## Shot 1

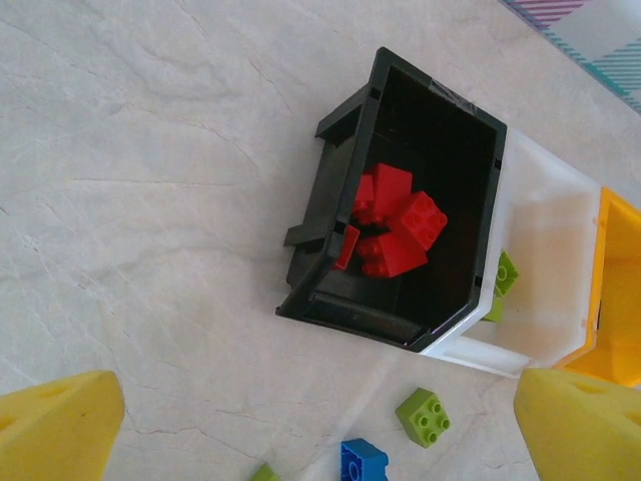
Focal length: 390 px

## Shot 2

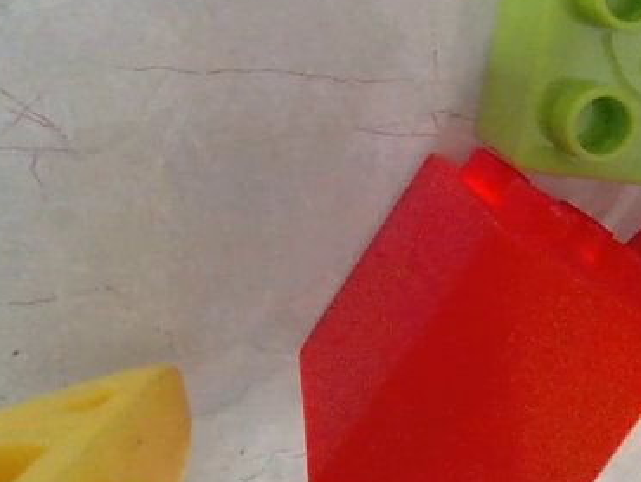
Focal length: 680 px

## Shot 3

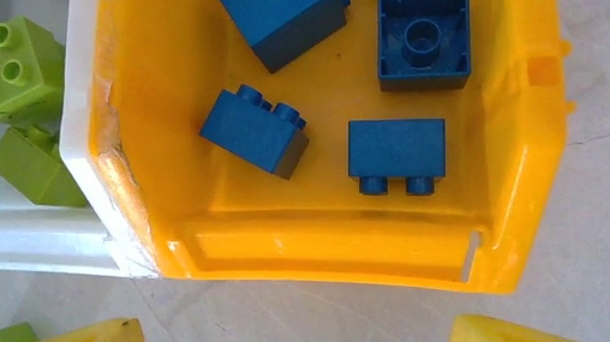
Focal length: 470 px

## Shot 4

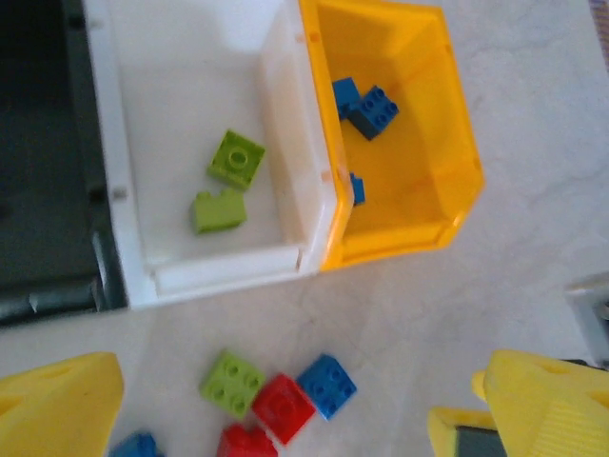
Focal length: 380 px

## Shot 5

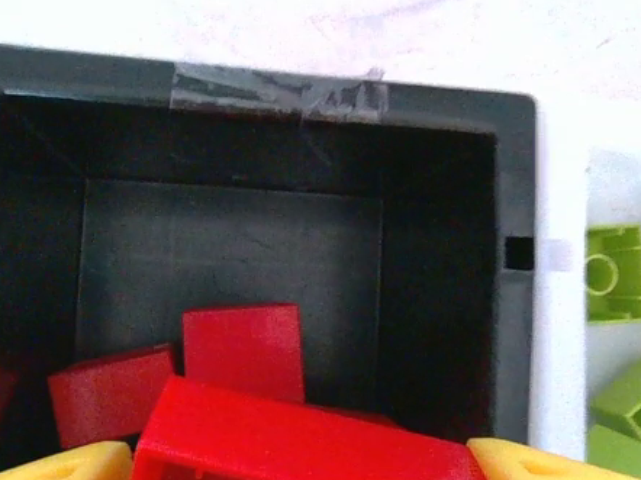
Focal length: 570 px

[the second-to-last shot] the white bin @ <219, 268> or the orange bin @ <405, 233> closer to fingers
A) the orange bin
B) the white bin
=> B)
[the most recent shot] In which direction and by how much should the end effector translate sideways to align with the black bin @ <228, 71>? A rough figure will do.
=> Left by 13mm.
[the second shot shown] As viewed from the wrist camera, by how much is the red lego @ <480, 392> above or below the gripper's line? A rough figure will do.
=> Up by 10mm.
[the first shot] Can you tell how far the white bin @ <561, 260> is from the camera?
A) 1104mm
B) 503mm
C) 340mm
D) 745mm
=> C)
